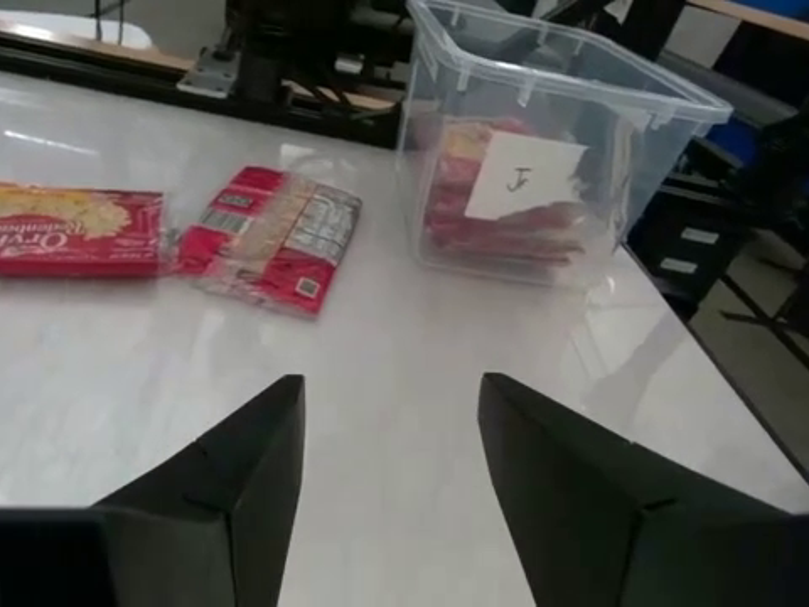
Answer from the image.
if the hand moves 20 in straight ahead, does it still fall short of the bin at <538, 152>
No.

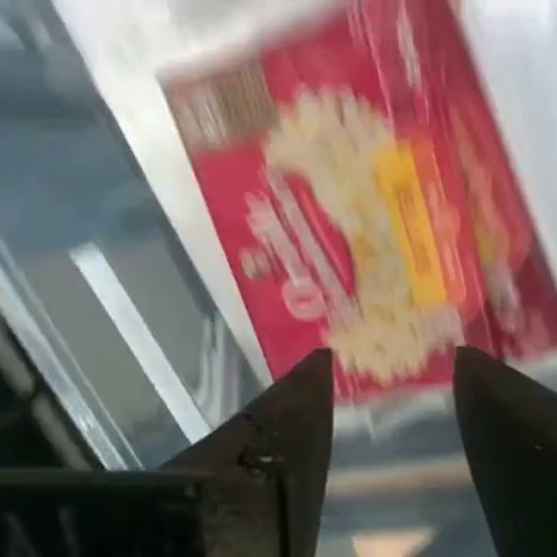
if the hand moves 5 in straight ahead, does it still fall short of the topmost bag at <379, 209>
No.

